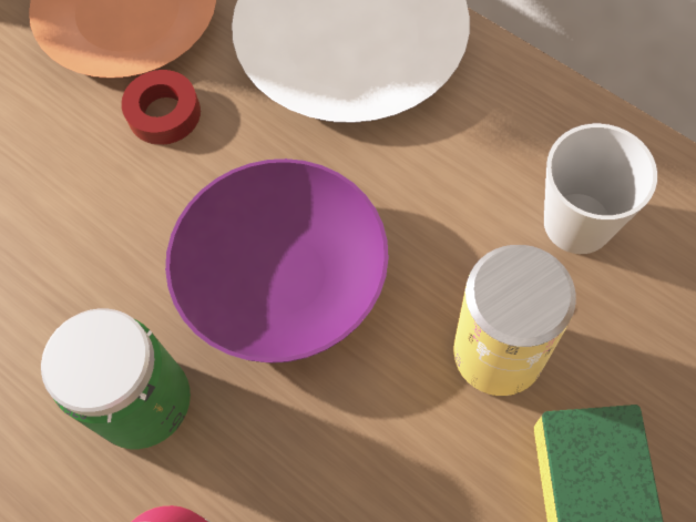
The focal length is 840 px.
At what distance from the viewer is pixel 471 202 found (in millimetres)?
658

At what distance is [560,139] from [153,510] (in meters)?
0.359

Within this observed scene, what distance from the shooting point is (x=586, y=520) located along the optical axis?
0.519 meters

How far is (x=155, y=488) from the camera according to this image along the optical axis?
582mm

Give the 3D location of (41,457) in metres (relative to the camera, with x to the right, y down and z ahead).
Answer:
(-0.213, 0.137, 0.595)

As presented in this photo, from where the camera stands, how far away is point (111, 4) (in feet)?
2.460

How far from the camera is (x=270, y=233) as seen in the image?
65.1 cm

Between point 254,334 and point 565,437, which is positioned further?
point 254,334

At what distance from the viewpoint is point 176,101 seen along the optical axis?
710 mm

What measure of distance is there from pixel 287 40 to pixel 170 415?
34.0 centimetres

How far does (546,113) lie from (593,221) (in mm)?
158

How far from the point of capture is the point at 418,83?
68.9 cm

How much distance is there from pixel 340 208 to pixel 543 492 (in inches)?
9.97

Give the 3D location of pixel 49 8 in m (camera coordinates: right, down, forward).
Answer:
(-0.258, -0.219, 0.741)

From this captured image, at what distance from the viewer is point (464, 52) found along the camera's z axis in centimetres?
71.6
